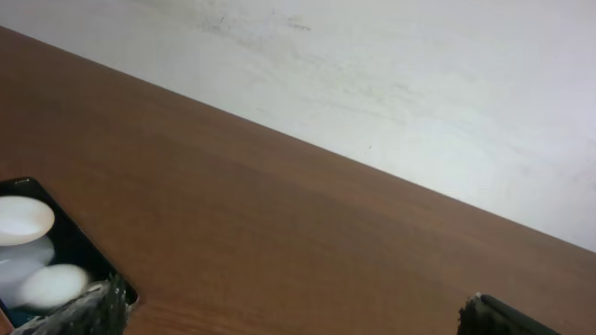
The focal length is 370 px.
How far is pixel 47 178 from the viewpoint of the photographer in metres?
0.35

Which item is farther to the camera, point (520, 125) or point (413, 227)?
point (520, 125)

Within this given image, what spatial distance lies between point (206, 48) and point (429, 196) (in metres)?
0.45

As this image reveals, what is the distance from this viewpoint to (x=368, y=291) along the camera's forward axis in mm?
374

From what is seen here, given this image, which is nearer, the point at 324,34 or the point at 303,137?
the point at 324,34

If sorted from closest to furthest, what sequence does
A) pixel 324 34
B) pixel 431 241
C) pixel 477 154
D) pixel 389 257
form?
pixel 389 257, pixel 431 241, pixel 324 34, pixel 477 154

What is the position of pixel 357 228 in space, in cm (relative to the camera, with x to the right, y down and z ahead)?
(7.6, 7.9, 46.9)

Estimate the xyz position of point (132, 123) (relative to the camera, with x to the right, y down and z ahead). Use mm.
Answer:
(-223, -59, 494)

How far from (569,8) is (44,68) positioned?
2.504 ft

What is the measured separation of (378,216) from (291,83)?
25.7 cm

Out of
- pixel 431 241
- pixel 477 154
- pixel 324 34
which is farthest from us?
pixel 477 154

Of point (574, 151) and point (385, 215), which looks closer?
point (385, 215)

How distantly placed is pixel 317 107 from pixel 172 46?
254mm

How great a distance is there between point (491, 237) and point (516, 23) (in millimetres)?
331

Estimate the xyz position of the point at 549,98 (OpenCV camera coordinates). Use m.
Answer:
(0.401, -0.110, 0.578)

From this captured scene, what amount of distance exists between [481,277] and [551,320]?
93 millimetres

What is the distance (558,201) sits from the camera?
2.152 ft

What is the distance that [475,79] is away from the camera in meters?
0.58

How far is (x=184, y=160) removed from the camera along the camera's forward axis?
0.47 metres

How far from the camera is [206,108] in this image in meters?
0.62

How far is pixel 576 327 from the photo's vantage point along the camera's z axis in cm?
45.0

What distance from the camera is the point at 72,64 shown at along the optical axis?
0.58 meters

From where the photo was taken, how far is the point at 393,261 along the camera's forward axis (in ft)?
1.43
